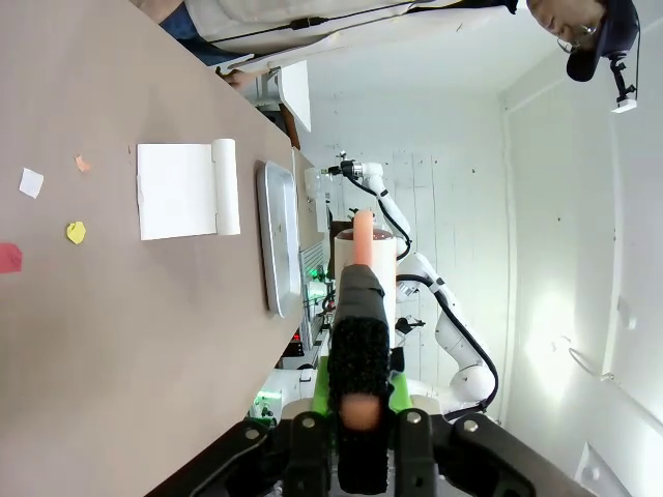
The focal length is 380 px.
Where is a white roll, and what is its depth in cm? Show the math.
Pixel: (224, 161)
Edges: (222, 139), (228, 234)
Size in the image = √((228 − 222)² + (234 − 139)²) = 95 px
True size ≈ 10.6 cm
Depth = focal length × true size / size in the image = 380 × 10.6 / 95 = 42.4 cm
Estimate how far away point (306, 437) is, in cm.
9.2
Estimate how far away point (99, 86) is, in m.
0.278
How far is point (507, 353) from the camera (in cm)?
380.0
